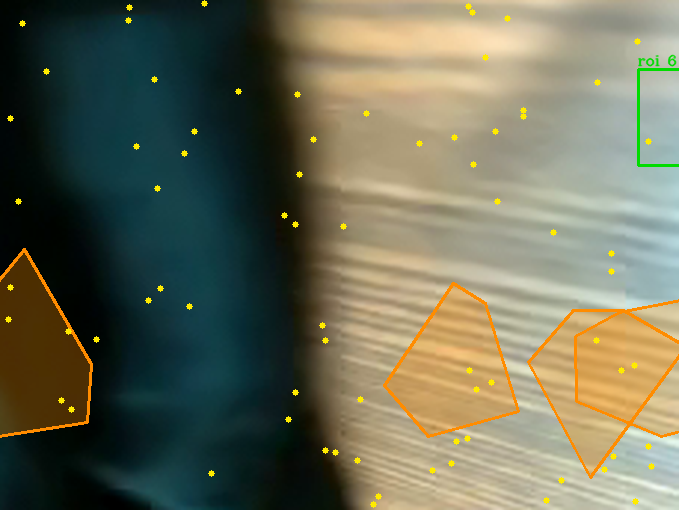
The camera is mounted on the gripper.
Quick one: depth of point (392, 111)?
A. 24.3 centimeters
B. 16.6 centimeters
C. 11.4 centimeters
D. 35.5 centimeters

B

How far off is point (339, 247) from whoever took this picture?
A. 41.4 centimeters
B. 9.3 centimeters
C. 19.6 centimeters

C

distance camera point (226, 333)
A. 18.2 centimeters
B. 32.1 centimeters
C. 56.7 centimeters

A

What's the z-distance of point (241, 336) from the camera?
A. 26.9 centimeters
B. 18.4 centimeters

B

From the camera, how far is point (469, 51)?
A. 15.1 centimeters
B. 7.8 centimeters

A

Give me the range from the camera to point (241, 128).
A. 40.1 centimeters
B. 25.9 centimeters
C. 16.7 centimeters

C

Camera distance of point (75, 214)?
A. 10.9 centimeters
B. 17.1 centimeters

B

